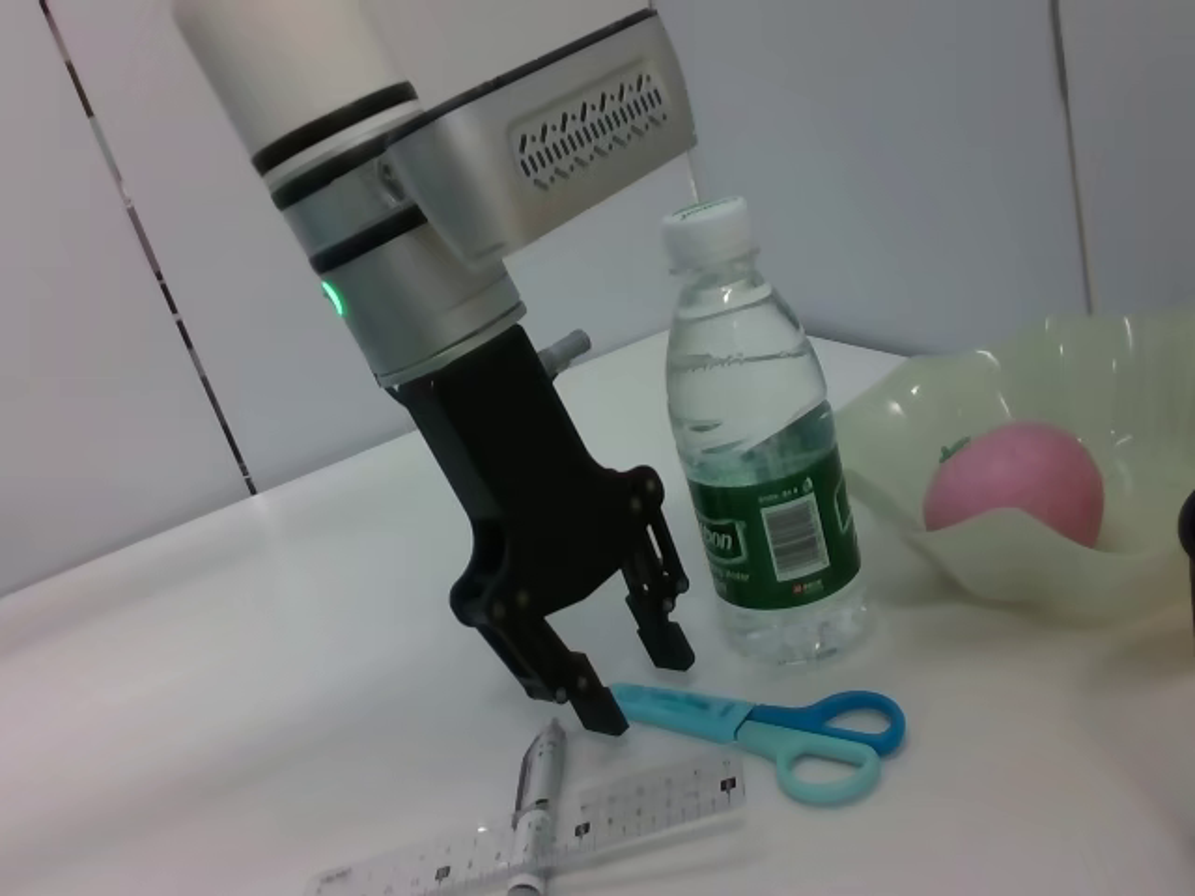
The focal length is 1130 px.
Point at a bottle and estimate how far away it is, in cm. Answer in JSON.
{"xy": [749, 409], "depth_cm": 39.6}
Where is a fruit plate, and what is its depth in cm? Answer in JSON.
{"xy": [1110, 381], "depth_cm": 52.6}
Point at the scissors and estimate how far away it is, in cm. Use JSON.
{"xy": [773, 732], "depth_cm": 40.4}
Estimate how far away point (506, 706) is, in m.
0.476
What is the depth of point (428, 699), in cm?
49.7
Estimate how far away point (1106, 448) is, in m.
0.525
